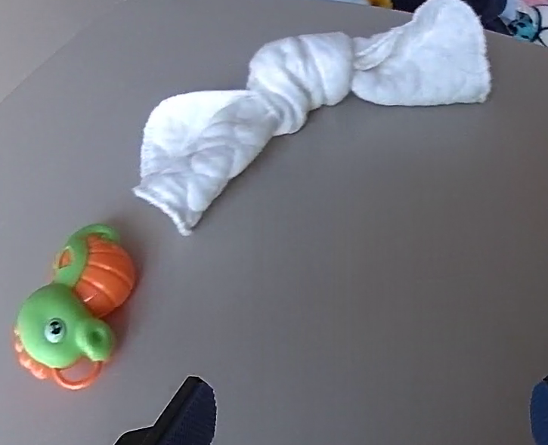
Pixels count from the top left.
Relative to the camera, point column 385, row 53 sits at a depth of 24 cm.
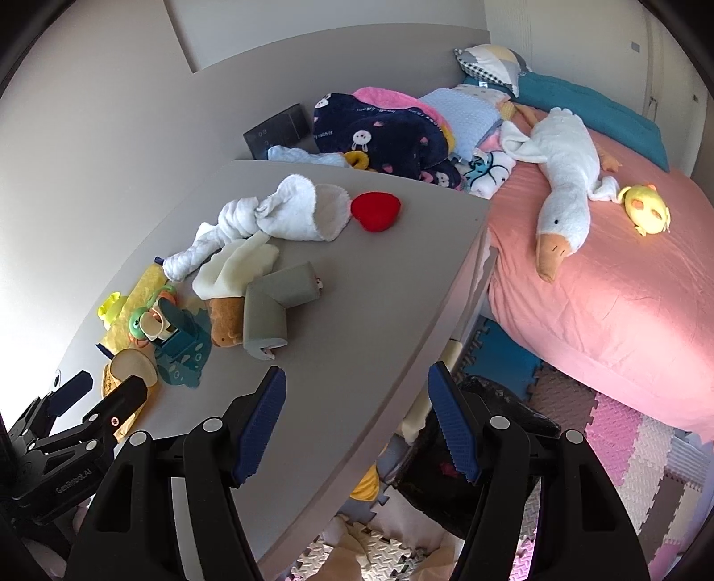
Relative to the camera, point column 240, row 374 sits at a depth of 20 cm.
